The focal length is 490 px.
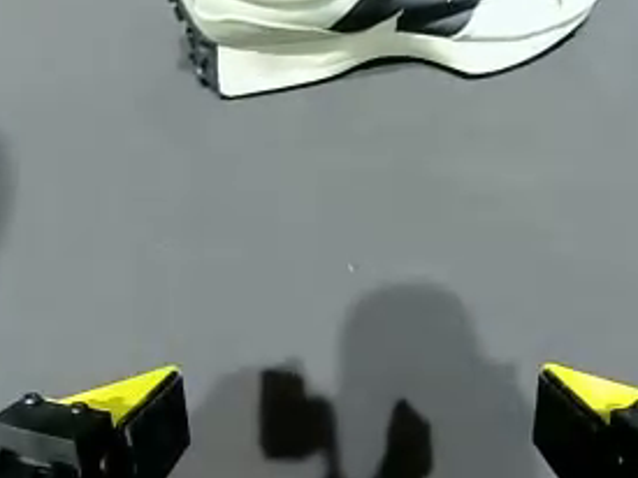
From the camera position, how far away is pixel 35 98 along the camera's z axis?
291mm

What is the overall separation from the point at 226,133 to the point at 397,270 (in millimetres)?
126

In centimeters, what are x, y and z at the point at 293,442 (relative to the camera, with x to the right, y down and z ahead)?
(-1.4, 10.2, 23.3)

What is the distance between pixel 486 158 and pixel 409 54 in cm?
8.1

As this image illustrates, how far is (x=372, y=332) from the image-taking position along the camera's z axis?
0.814 feet

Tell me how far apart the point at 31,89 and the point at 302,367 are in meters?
0.261

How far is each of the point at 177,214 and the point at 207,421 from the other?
0.113 meters

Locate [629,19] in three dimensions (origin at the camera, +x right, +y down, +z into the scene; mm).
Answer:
(247, -173, 308)

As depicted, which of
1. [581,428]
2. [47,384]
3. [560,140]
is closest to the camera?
[581,428]

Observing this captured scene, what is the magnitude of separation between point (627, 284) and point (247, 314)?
220 millimetres

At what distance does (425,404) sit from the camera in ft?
0.777

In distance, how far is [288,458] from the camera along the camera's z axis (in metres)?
0.230

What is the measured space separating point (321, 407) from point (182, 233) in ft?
0.389

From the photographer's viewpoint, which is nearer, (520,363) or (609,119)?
(520,363)

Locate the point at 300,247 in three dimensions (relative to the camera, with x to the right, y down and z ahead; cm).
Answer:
(-1.0, 0.4, 26.1)

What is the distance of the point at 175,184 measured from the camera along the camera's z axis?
27.2 centimetres

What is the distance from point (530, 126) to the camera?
11.02 inches

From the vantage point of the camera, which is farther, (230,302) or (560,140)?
(560,140)

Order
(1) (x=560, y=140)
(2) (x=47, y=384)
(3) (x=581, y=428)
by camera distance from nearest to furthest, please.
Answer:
(3) (x=581, y=428)
(2) (x=47, y=384)
(1) (x=560, y=140)

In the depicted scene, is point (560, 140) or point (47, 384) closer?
point (47, 384)

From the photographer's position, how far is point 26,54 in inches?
11.88

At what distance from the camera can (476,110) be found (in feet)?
0.931

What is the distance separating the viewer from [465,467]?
0.227 metres
